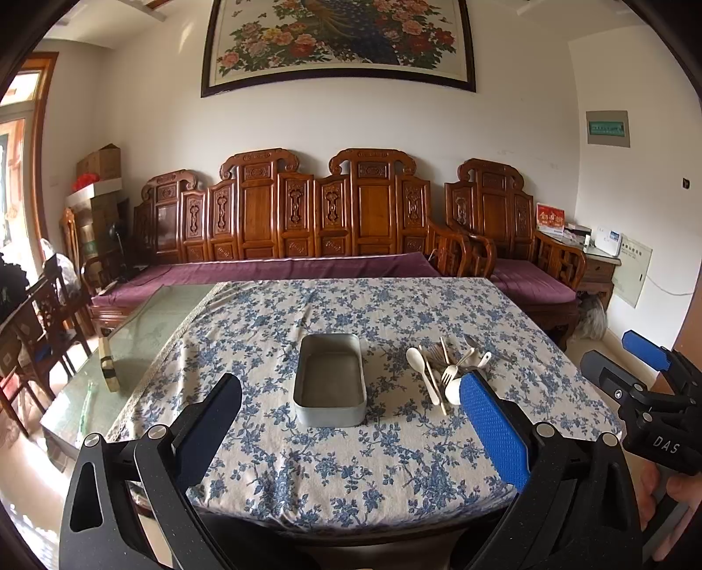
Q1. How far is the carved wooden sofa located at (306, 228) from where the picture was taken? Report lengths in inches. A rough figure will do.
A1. 61 inches

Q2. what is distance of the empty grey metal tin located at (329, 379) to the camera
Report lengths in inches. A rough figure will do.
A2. 21 inches

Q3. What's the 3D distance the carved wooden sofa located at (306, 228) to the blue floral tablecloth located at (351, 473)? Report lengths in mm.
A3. 1403 millimetres

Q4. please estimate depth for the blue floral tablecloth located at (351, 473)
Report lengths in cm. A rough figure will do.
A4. 34 centimetres

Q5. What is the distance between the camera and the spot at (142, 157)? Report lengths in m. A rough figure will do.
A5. 1.35 metres

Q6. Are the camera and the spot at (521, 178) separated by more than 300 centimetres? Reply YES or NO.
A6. NO

